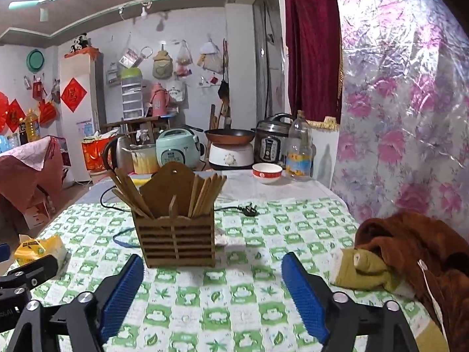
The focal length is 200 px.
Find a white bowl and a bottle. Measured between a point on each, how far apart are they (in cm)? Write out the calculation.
White bowl: at (266, 172), depth ≈ 74.0 cm
Bottle: at (299, 155), depth ≈ 75.6 cm
Difference in the image plane ≈ 17.0 cm
Depth difference = 75.6 - 74.0 = 1.6 cm
Straight-line distance = √(difference in the image plane² + depth difference²) = √(17.0² + 1.6²) = 17.1 cm
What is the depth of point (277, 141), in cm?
88.8
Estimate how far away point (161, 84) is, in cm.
210.2
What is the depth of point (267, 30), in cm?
163.2
